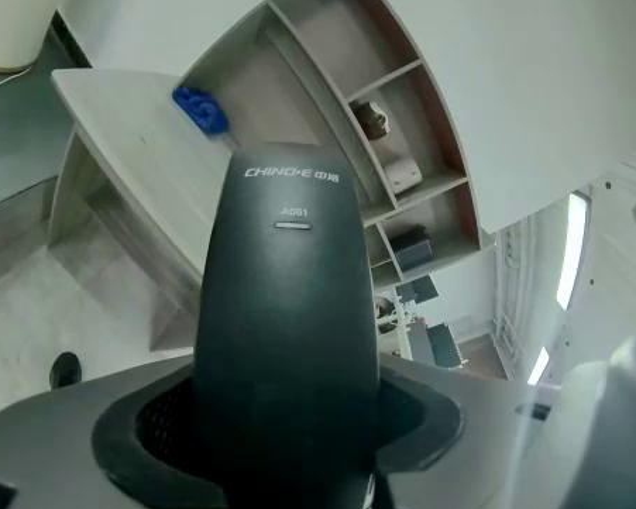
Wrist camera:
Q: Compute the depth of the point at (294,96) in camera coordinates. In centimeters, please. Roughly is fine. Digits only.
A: 53
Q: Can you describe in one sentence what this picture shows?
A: A dark gripper reaches out over a pale wood-look desk with built-in shelves in a bright indoor room, seen at a tilted angle.
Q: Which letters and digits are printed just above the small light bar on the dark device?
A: A001
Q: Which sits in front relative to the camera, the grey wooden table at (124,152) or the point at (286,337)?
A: point at (286,337)
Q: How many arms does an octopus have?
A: An octopus has eight arms.
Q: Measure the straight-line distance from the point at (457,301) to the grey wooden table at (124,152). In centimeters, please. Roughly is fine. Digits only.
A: 532
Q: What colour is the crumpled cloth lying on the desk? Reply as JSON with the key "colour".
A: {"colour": "blue"}
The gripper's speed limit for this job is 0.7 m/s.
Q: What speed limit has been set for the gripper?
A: 0.7 m/s
